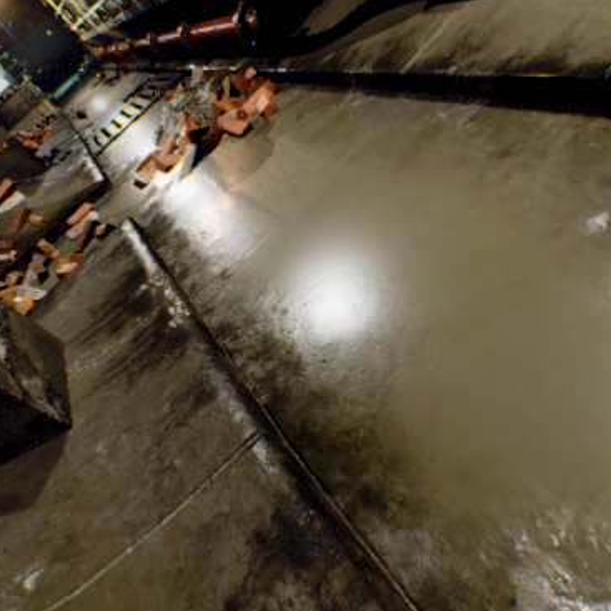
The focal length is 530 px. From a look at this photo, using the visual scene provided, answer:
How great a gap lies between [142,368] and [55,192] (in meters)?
4.77

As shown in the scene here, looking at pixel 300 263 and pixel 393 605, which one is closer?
pixel 393 605

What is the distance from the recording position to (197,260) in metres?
3.15

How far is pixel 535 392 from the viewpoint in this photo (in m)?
1.47

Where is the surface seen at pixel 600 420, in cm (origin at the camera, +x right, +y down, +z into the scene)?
(77, 30, 135)

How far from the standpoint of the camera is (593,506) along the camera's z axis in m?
1.27

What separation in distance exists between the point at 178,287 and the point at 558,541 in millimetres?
2228

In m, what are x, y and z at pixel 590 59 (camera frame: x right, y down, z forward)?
(1.05, -0.90, 1.87)

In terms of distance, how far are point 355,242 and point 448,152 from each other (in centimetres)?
57

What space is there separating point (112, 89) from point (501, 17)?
35.6ft

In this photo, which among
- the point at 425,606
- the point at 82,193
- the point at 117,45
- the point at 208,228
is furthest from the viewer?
the point at 117,45

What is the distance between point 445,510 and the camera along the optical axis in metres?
1.43

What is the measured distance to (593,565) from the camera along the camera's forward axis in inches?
47.8

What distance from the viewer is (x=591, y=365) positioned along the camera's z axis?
4.70ft

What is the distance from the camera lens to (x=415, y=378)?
1.67 m

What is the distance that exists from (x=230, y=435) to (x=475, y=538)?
0.81m

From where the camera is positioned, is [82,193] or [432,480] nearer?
[432,480]

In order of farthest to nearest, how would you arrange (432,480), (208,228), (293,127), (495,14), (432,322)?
(293,127)
(208,228)
(495,14)
(432,322)
(432,480)

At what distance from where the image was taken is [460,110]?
244cm

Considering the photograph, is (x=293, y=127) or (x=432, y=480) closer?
(x=432, y=480)

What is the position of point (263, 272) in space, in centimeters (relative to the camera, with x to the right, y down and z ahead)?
(-19, -17, 259)

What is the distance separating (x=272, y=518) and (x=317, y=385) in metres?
0.52

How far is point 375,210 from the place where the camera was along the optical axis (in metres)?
2.34
